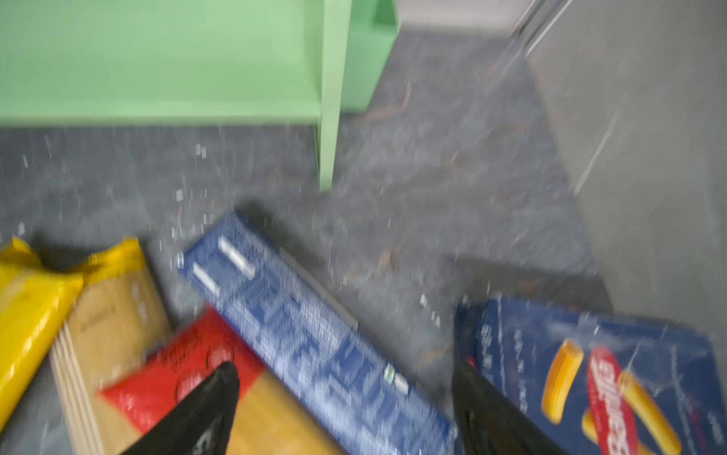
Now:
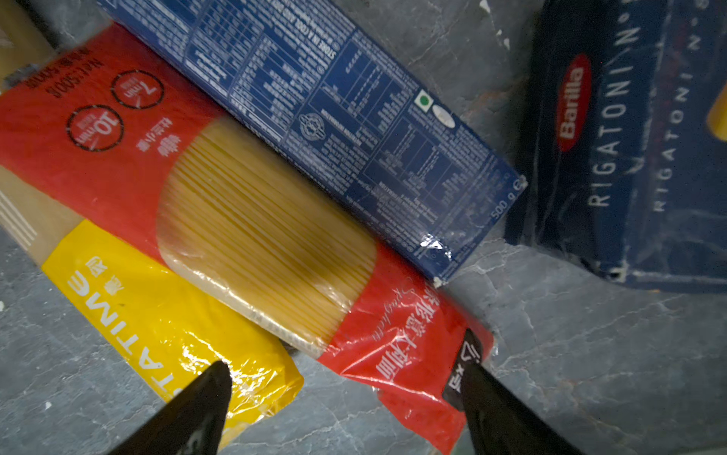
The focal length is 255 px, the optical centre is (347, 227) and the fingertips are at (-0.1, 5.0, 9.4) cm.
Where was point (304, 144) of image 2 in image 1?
[316, 401]
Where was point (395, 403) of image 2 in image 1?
out of view
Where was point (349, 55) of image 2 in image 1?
[347, 347]
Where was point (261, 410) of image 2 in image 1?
out of view
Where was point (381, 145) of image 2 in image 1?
[363, 405]
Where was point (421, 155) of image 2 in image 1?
[388, 412]
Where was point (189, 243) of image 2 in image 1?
out of view
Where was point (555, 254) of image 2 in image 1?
out of view
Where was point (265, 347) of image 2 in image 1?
out of view
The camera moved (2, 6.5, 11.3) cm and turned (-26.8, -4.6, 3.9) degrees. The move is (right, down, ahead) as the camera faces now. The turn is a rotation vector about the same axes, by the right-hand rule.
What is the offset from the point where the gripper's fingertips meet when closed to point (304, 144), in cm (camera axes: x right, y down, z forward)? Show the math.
Same point in image 1: (316, 401)
Lens distortion: small, but non-square pixels can throw off triangulation
Estimated depth ≈ 13.0 cm
Right of the camera ≈ -2.2 cm
Down from the camera ≈ -4.0 cm
Offset = (right, down, depth) - fingertips = (-2.2, -4.0, 13.0) - (-0.1, 5.0, 9.4) = (-2.1, -9.0, 3.6) cm
If I closed now, would that point be between the fingertips? no
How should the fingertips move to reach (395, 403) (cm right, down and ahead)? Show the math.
Same point in image 1: out of view, so can't triangulate
Estimated depth ≈ 15.2 cm
Right of the camera ≈ 2.9 cm
Down from the camera ≈ 9.9 cm
Offset = (right, down, depth) - fingertips = (2.9, 9.9, 15.2) - (-0.1, 5.0, 9.4) = (3.0, 4.9, 5.8) cm
If I closed now, would that point be between the fingertips? no
